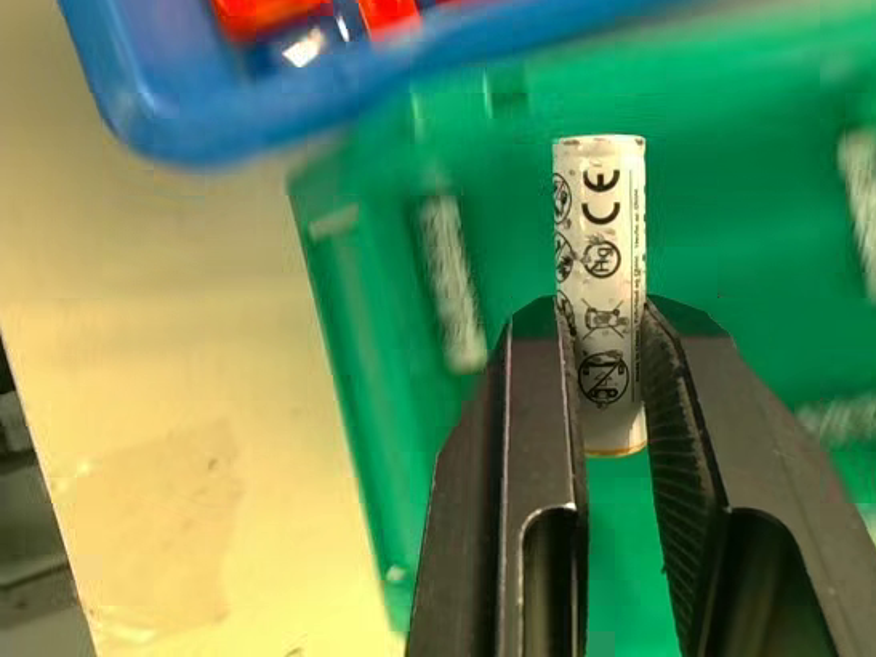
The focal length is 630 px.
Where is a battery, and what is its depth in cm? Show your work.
Position in the image: (601, 289)
Edges: (599, 135), (599, 455)
Apparent size = 455 - 135 = 320 px
Physical size ≈ 4.8 cm
Depth = focal length · physical size / apparent size = 630 · 4.8 / 320 = 9.4 cm
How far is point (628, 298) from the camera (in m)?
0.093
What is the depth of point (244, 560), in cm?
17.9
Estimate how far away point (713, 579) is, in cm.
6.1
